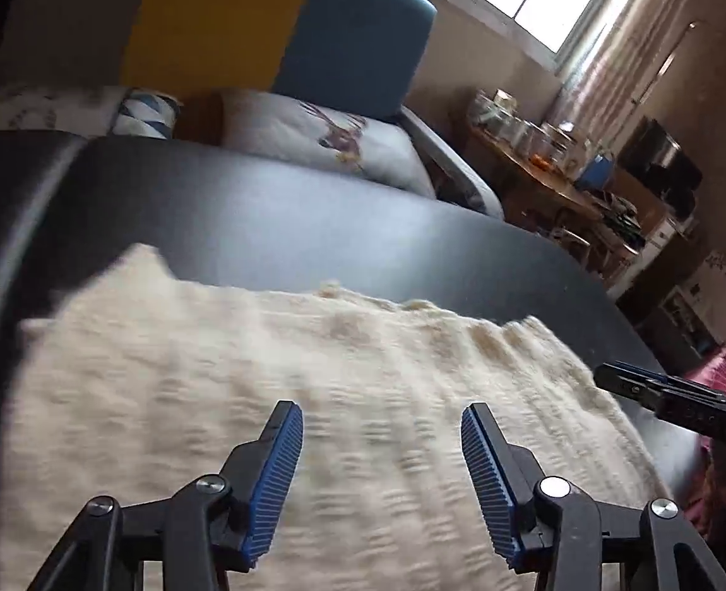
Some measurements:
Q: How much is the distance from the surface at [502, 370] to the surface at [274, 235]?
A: Just about 23.3 cm.
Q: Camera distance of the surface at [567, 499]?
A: Maybe 6.7 cm.
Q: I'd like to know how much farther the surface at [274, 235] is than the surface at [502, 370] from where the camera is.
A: About 6.4 cm further away.
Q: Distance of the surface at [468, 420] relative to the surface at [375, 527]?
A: That's roughly 9.5 cm.
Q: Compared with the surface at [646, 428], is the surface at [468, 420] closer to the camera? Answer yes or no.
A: yes
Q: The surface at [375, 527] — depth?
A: The surface at [375, 527] sits about 16.5 cm away.
